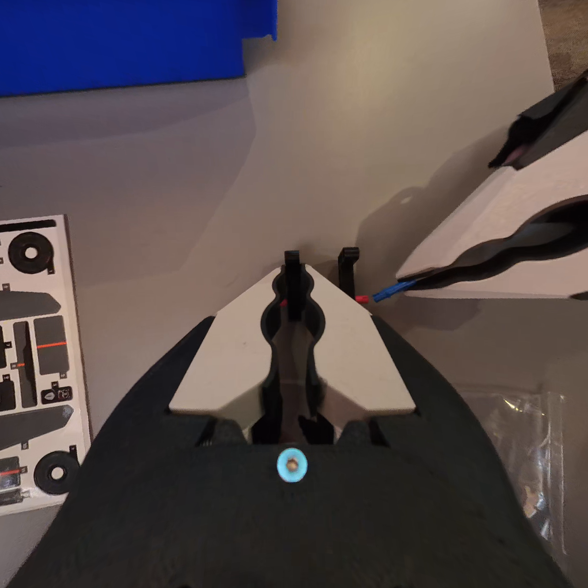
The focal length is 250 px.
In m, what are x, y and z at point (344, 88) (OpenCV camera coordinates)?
(0.033, -0.134, 0.161)

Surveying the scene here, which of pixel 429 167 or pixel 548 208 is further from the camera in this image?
pixel 429 167

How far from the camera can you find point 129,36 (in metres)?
0.119

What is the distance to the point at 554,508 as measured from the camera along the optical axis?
0.544ft

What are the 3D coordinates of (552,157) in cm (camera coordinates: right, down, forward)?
(9.3, -4.9, 8.9)

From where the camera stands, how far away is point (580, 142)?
0.085m

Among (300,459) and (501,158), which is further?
(501,158)

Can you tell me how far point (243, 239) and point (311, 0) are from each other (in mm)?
164

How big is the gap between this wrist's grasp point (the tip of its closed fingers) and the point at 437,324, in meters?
0.101

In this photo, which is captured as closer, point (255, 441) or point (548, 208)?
point (548, 208)

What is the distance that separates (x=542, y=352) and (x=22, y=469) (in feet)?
1.070

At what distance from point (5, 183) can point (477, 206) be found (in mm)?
246

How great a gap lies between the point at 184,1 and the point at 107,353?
17.6 cm

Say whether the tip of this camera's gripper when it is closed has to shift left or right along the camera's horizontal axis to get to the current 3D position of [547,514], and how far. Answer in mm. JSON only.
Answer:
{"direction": "right", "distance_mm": 170}

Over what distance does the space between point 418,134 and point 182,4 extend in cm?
14.5

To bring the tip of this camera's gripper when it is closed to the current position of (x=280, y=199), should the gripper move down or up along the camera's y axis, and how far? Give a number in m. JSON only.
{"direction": "up", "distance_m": 0.044}

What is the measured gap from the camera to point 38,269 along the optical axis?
0.140 metres

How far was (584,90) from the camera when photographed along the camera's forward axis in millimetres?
83

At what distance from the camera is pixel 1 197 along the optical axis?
0.457 ft

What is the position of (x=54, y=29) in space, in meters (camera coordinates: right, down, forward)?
(-0.107, -0.118, 0.110)

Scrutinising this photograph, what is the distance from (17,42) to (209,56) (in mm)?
85

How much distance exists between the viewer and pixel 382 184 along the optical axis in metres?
0.162

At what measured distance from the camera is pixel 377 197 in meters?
0.161

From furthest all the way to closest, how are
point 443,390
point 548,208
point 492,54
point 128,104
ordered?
point 492,54, point 128,104, point 548,208, point 443,390

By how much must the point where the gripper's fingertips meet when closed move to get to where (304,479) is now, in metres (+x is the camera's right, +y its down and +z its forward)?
(0.002, 0.051, -0.104)

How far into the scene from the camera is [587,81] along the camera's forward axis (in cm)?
8.8

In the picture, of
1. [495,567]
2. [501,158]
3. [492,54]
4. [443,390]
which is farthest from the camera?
[492,54]
